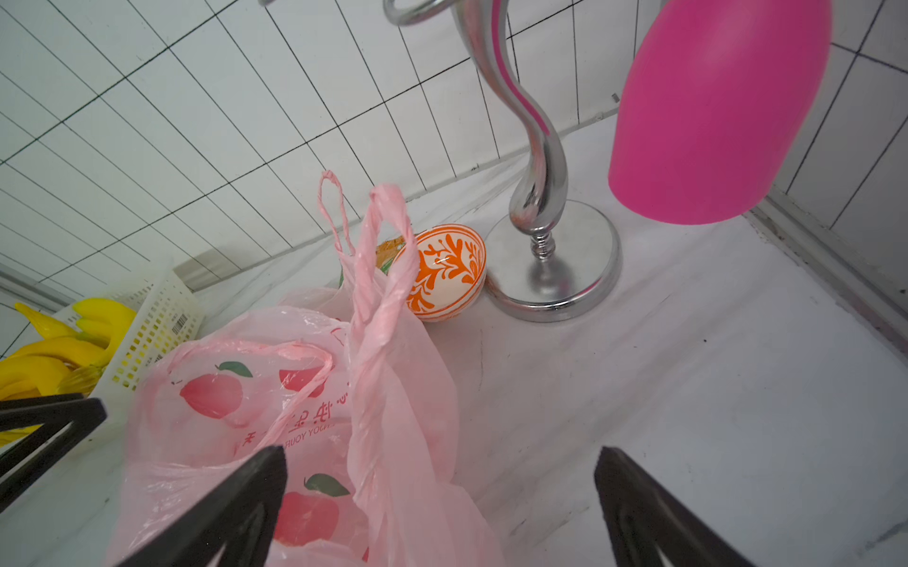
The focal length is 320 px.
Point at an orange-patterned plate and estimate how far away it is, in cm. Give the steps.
Position in the image: (446, 290)
Opposite edges: (441, 320), (455, 224)
Size in the image = √((455 − 441)² + (320 − 224)²) = 97 px
Actual size ≈ 10.8 cm
Distance = focal length × actual size / size in the image = 320 × 10.8 / 97 = 35.6 cm
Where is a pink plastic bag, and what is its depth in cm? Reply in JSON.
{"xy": [323, 376], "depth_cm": 27.4}
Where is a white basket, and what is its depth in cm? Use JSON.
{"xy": [162, 300], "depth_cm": 47.5}
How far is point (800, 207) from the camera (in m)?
0.310
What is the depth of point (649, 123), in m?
0.164
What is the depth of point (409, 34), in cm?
40.4
